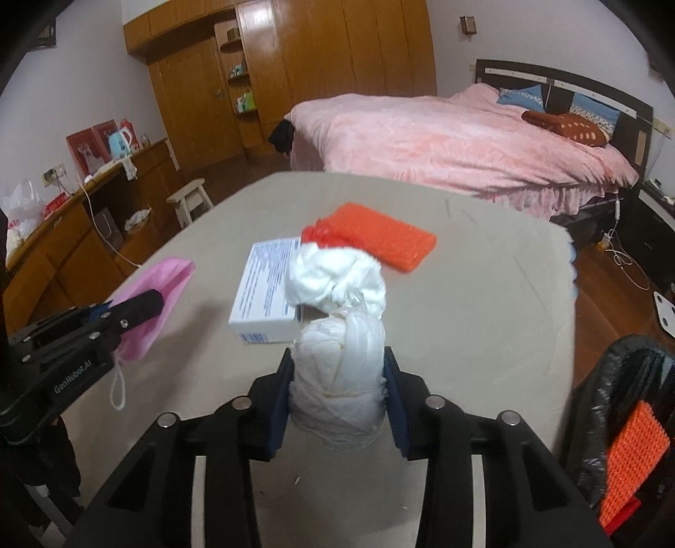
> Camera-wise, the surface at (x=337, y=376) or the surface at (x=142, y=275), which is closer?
the surface at (x=337, y=376)
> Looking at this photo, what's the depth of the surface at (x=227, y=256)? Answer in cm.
31 centimetres
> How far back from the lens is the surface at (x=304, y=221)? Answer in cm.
34 centimetres
